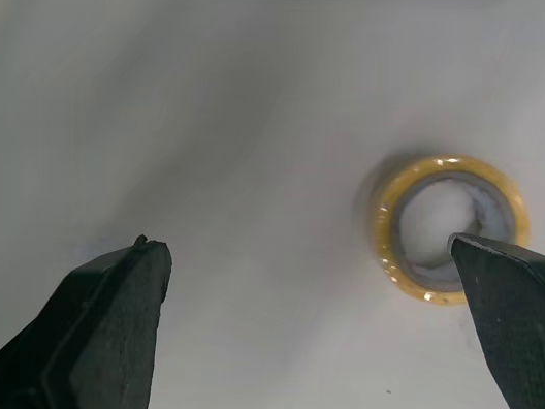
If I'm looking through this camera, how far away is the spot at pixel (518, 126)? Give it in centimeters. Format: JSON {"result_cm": 12}
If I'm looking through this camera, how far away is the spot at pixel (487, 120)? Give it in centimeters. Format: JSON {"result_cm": 12}
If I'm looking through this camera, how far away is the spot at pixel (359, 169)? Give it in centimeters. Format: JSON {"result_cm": 13}
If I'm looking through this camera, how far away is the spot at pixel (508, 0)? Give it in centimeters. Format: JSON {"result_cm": 12}
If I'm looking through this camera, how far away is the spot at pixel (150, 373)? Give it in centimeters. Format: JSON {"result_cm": 9}
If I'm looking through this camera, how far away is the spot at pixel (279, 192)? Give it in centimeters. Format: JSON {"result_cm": 13}
